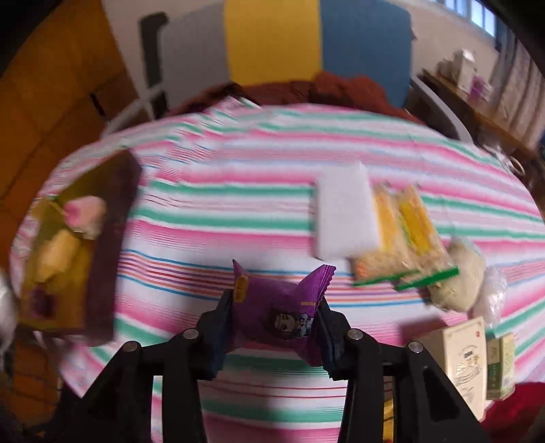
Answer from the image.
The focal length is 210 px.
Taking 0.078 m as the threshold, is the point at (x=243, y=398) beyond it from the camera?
Yes
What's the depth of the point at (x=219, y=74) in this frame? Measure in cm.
67 cm from the camera.
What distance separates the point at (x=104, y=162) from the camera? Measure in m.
Approximately 0.25 m.
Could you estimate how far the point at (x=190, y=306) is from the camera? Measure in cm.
I'd estimate 17 cm.
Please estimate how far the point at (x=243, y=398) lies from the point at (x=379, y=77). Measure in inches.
I get 38 in.
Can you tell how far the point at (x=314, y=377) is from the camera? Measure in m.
Roughly 0.14 m from the viewpoint.
